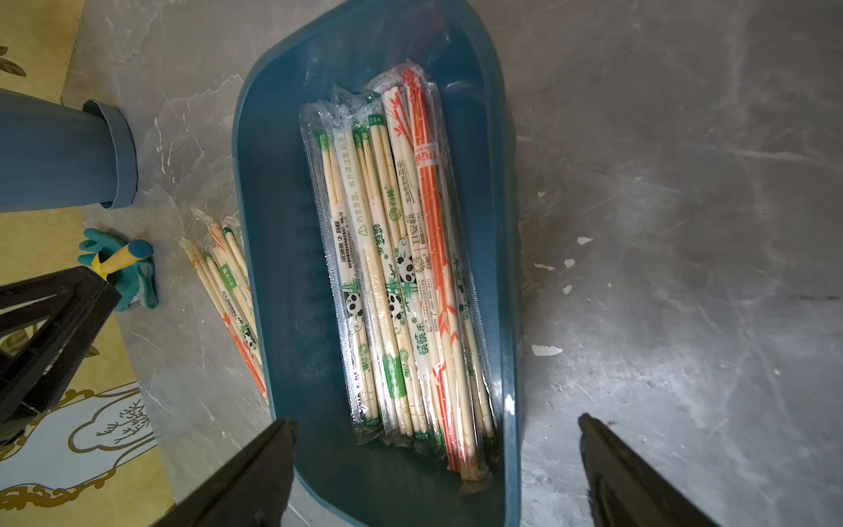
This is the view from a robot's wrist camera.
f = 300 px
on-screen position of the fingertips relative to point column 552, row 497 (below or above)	Above
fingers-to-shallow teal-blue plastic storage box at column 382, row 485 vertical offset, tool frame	11cm down
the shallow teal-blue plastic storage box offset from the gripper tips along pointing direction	5cm
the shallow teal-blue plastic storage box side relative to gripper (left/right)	Left
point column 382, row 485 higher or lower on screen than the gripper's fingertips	Lower
